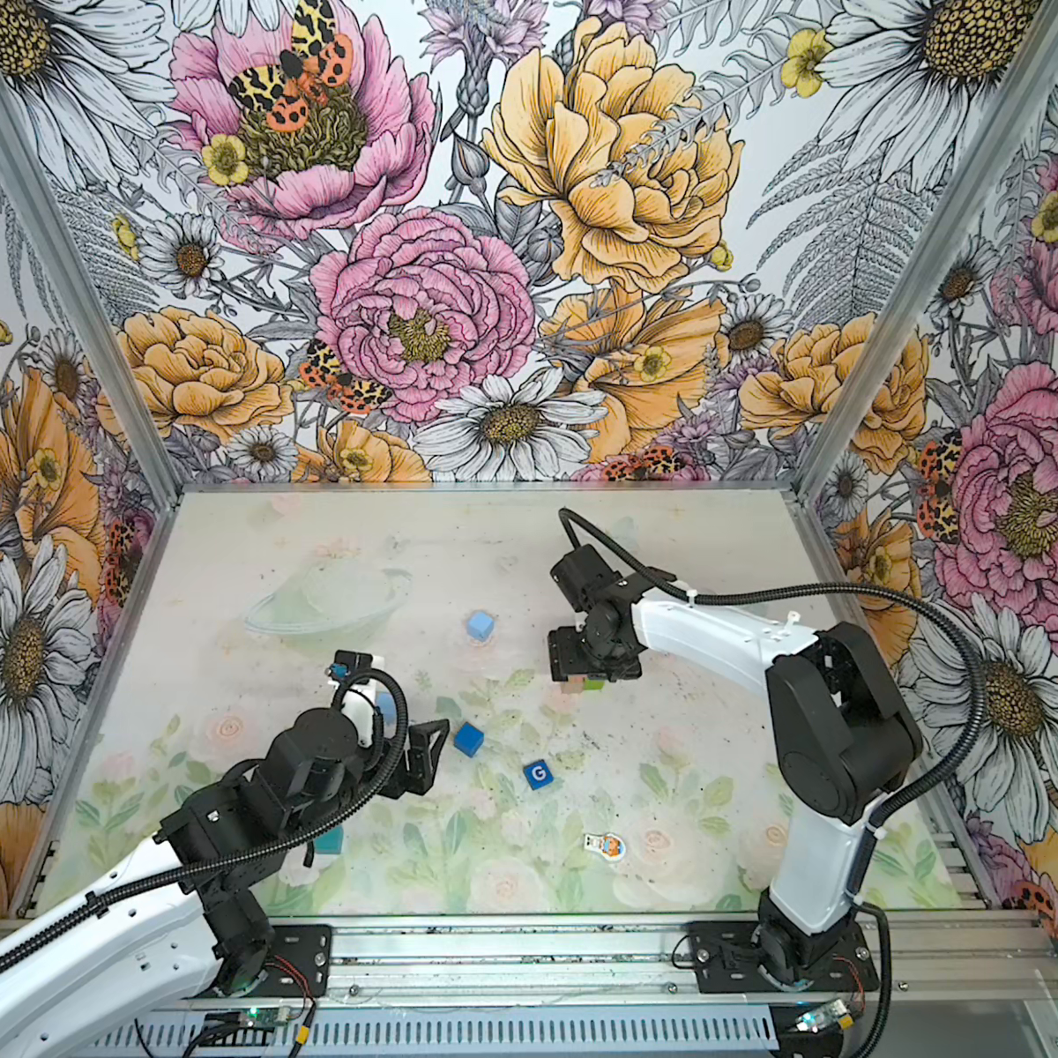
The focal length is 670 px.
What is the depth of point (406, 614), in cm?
106.5
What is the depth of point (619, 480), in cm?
128.6
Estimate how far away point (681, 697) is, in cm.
97.2
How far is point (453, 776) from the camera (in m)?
0.895
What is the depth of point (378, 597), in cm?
108.9
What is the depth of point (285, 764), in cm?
54.4
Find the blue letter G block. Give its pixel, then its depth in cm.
(538, 774), 88.0 cm
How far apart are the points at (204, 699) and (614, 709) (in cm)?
59.1
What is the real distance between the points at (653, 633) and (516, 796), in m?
0.337
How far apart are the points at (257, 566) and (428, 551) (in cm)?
28.7
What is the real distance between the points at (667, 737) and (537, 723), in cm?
18.2
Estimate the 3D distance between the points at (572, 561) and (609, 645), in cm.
10.7
